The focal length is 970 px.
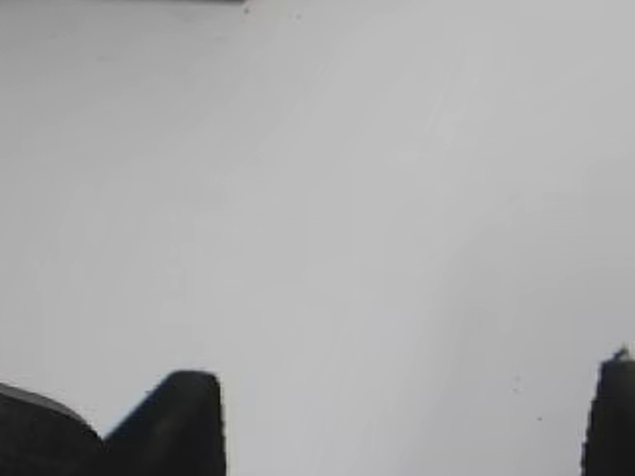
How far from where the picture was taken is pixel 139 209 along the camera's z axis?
385mm

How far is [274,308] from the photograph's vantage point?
14.30 inches

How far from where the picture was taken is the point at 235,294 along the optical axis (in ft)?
1.203

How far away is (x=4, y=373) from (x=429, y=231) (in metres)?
0.161

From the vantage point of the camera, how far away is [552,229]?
1.216 ft

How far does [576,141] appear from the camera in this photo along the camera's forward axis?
38.7 cm

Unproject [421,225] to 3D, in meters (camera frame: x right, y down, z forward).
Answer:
(0.040, -0.005, 0.375)

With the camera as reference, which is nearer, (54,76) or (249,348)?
(249,348)

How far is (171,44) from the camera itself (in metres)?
0.419

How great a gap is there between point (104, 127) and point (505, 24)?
0.567ft

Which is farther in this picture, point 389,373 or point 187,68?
point 187,68

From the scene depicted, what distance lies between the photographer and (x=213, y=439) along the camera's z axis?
113mm

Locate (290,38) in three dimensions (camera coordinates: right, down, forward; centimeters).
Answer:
(-1.1, -8.5, 41.8)

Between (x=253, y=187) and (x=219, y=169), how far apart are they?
16 mm

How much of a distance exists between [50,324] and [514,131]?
0.193 metres

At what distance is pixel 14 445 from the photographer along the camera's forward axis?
4.064ft

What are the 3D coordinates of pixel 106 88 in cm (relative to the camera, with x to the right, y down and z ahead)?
(-8.6, -6.1, 41.1)

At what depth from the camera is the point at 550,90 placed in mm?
399

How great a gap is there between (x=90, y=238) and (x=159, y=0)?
0.381 feet
